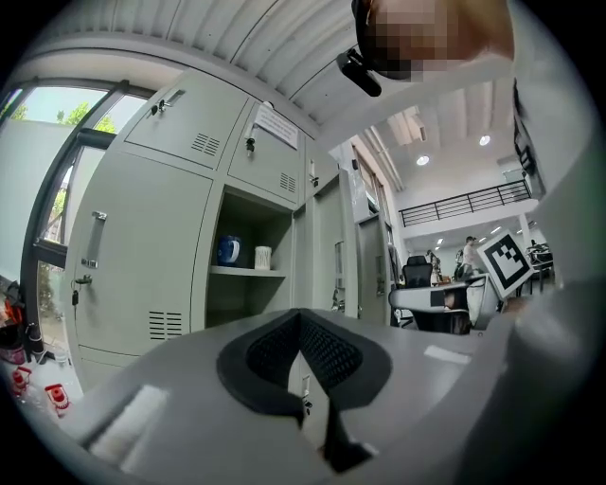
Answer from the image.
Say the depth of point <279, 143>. About 50.2 centimeters
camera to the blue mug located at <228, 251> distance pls About 37.5 centimeters
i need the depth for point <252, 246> About 66.7 centimeters
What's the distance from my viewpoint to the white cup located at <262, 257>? About 44.8 centimeters
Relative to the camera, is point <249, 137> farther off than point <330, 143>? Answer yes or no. No
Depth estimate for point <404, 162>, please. About 473.4 centimeters
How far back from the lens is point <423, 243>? About 508.8 centimeters
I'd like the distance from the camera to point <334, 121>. About 138.6 centimeters
